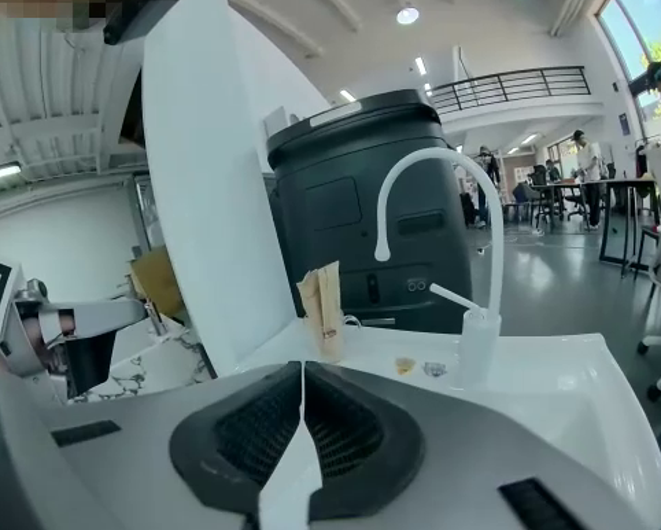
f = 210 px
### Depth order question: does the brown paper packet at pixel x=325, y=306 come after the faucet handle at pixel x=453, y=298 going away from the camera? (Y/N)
Y

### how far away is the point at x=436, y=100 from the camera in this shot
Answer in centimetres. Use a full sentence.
The range from the camera to the point at x=436, y=100 is 387.1 cm.

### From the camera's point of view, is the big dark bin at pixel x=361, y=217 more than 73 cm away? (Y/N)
N

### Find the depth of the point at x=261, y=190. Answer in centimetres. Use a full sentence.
The distance between the lens and the point at x=261, y=190 is 53.7 cm.

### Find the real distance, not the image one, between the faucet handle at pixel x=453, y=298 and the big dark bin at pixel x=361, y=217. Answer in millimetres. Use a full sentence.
The estimated distance from the big dark bin at pixel x=361, y=217 to the faucet handle at pixel x=453, y=298 is 321 mm.

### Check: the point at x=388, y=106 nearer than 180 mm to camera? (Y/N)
N

